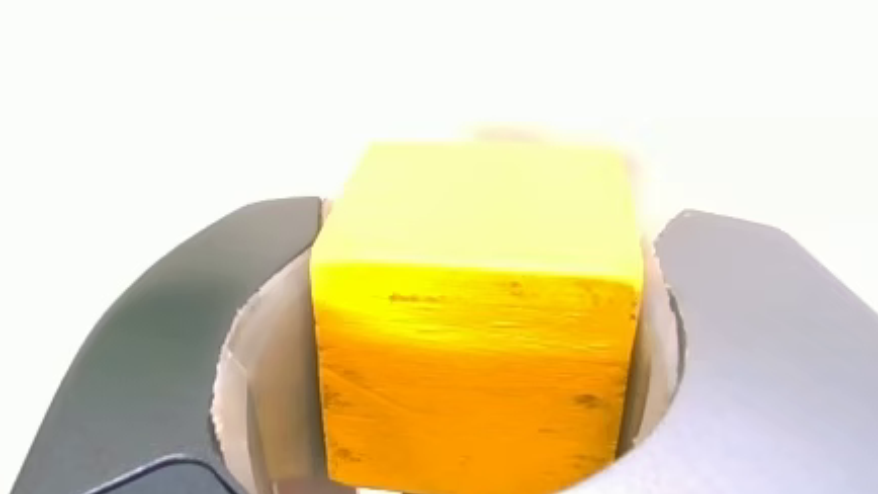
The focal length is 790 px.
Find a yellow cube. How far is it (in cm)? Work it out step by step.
Position in the image: (480, 268)
Endpoints: (316, 322), (636, 322)
Size in the image = 636 - 316 = 320 px
True size ≈ 3.8 cm
Distance = focal length * true size / size in the image = 790 * 3.8 / 320 = 9.4 cm
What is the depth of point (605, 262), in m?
0.091
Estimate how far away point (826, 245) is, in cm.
18.9
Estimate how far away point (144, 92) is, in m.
0.187
